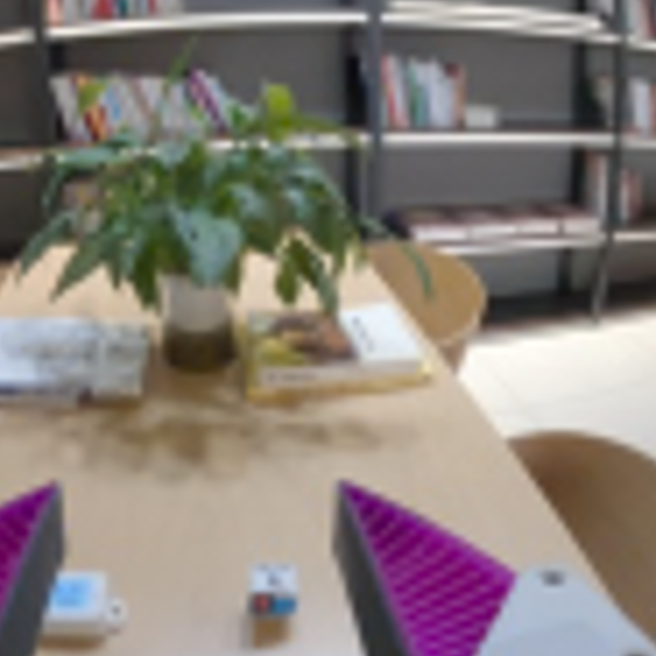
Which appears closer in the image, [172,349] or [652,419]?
[172,349]

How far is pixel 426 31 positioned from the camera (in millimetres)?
2155

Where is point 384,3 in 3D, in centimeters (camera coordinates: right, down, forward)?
(23.6, -107.4, 188.2)

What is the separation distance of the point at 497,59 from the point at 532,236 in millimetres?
714

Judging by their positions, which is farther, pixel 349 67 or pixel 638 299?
pixel 638 299

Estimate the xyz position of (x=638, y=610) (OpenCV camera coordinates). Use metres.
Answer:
(0.363, 0.318, 0.560)

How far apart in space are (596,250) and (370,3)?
65.28 inches

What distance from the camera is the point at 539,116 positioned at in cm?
242.0

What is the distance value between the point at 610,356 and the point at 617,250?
28.64 inches

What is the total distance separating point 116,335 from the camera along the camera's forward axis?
2.632ft

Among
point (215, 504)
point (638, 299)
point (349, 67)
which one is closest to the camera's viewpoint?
point (215, 504)

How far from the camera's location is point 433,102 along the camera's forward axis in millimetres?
2145

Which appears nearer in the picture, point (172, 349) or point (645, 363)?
point (172, 349)

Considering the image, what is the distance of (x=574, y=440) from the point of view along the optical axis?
2.314ft

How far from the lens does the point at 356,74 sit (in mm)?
2100

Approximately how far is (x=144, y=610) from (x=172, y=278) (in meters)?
0.421

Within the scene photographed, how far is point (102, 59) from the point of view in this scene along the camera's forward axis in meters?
1.941

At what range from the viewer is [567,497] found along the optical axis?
70.1 cm

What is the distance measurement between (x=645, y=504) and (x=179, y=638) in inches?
20.21

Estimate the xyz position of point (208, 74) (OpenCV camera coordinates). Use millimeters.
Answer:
(-409, -913, 2063)

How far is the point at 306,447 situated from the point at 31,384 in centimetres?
33.3

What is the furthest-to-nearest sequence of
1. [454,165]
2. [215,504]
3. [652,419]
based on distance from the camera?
[454,165] → [652,419] → [215,504]

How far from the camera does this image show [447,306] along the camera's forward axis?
1155 mm
